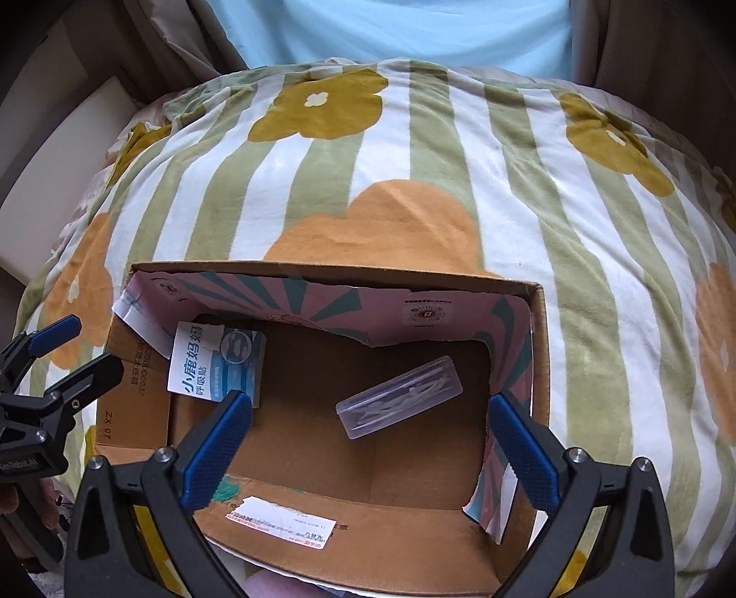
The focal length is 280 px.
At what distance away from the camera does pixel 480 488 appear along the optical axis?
6.26 inches

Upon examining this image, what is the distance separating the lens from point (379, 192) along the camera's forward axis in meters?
0.283

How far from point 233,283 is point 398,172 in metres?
0.222

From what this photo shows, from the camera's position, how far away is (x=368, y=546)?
0.402 ft

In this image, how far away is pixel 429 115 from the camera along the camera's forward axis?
0.347m

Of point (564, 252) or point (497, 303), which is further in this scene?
point (564, 252)

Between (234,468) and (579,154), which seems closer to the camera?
(234,468)

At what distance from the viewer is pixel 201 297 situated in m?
0.216

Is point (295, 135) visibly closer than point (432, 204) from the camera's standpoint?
No

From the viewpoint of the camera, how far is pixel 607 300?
19.9cm

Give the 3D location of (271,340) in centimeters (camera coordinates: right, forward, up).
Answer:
(-8.6, 24.3, -2.3)

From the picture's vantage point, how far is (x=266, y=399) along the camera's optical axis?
0.756 ft

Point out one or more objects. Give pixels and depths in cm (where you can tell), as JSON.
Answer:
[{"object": "clear plastic floss-pick case", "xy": [400, 398]}, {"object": "open cardboard box", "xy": [538, 340], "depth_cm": 12.2}]

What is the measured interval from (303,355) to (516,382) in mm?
168

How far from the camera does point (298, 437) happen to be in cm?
21.6

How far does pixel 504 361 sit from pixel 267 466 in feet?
0.682

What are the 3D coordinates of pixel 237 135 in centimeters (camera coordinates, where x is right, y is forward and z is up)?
(-24.3, 40.6, 33.4)

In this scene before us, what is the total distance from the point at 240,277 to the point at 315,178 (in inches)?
7.57
